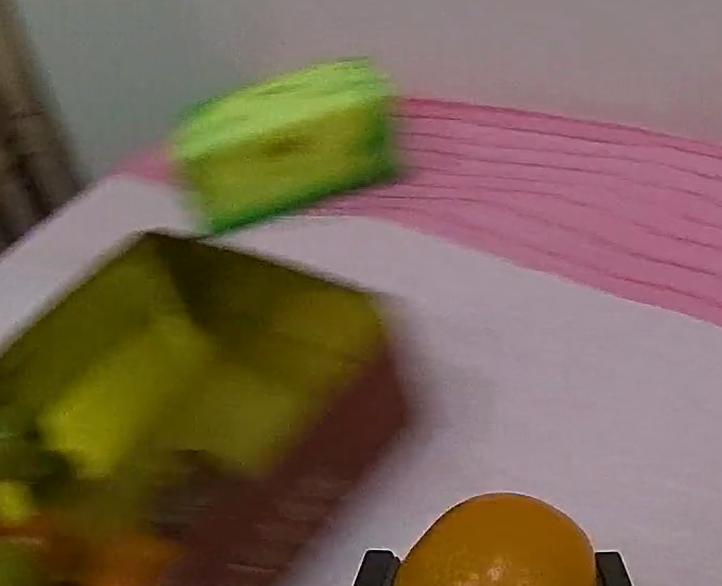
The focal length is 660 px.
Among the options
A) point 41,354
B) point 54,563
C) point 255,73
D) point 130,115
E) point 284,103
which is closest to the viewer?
point 54,563

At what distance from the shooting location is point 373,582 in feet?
0.329

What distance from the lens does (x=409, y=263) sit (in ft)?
1.059

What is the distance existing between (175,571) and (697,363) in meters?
0.199

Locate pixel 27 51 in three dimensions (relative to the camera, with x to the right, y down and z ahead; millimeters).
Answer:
(-620, -454, 1030)

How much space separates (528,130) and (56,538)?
353mm

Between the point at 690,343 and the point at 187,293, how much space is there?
243 mm

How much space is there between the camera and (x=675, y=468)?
7.68 inches

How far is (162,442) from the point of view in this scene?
27.1 cm

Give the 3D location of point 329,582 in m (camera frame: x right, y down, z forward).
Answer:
(-0.013, 0.092, 0.198)

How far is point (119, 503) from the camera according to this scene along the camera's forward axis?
251mm

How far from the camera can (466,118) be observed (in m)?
0.445

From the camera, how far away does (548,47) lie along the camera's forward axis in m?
0.393

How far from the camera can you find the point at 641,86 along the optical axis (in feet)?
1.187

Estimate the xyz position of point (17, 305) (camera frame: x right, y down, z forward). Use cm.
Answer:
(-24.3, -0.1, 41.8)

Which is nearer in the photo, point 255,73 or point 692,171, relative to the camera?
point 692,171

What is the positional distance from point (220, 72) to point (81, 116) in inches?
18.57

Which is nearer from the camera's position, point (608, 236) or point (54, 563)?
point (54, 563)

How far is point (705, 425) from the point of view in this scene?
8.07 inches

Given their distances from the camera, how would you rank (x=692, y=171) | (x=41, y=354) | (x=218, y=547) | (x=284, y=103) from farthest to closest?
(x=284, y=103) → (x=692, y=171) → (x=41, y=354) → (x=218, y=547)

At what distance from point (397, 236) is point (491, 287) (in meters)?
0.070

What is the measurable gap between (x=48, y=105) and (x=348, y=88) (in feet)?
3.103

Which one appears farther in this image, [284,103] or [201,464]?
[284,103]
